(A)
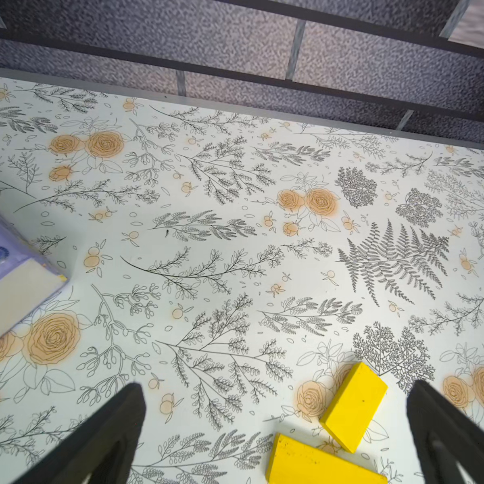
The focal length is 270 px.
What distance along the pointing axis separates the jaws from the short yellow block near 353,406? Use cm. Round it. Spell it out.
eight centimetres

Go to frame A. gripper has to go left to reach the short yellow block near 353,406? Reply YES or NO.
NO

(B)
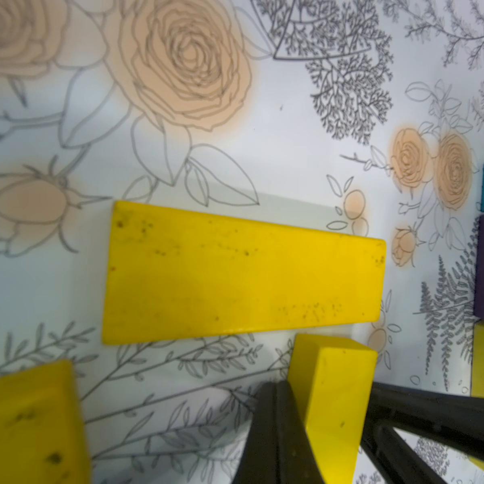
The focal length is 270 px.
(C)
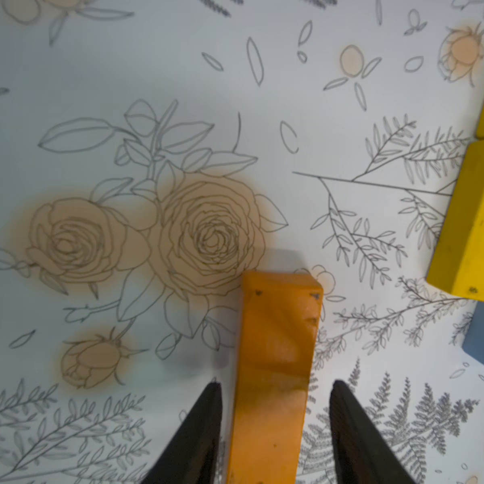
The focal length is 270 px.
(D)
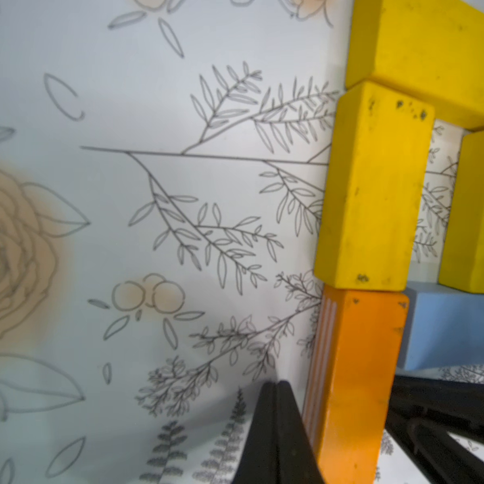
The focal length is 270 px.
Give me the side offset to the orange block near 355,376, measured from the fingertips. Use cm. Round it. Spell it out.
three centimetres right

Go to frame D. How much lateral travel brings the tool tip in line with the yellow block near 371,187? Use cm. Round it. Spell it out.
three centimetres right

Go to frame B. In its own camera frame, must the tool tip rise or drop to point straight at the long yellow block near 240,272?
up

